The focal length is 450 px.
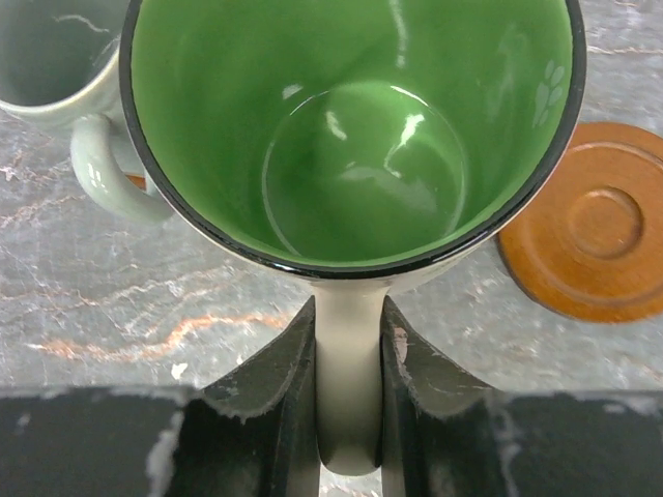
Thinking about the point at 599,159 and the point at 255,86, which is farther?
the point at 599,159

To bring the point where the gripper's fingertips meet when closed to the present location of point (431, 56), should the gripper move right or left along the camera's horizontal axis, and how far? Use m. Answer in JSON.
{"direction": "right", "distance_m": 0.028}

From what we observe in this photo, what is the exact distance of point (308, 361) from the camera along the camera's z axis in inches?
3.63

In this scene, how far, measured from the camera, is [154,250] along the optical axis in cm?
28.2

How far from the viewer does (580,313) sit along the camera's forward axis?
22.7cm

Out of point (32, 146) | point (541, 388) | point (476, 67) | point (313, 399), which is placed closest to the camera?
point (313, 399)

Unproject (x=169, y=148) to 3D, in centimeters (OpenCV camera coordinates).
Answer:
(-3.9, -2.4, 11.2)

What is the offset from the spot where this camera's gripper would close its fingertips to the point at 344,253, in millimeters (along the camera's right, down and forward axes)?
(-2, -17, 13)

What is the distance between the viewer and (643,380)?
0.22 m

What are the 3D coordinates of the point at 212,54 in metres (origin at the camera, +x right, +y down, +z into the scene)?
(-0.035, -0.058, 0.135)

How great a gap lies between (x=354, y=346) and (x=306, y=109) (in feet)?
0.35

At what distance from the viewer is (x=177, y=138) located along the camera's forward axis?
4.66 inches

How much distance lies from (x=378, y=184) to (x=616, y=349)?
0.542ft

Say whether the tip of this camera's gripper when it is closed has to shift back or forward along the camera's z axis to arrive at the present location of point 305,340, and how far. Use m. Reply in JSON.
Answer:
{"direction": "back", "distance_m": 0.044}

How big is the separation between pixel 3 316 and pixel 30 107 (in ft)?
0.50

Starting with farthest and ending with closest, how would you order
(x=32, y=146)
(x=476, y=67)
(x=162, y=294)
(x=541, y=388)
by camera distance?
1. (x=32, y=146)
2. (x=162, y=294)
3. (x=541, y=388)
4. (x=476, y=67)

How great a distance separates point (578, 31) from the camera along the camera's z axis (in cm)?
9.5

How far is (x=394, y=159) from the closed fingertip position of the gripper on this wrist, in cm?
6.0

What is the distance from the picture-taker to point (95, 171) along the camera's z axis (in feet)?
0.65

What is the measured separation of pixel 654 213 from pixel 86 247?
332 mm

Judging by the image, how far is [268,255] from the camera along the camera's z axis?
96mm

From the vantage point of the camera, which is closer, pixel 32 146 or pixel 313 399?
pixel 313 399

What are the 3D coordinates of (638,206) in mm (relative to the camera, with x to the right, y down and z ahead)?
(163, -22, 228)

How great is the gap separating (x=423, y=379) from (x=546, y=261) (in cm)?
18.2

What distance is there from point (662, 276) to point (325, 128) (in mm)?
190

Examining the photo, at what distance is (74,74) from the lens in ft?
0.82

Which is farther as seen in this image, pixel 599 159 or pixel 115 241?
pixel 115 241
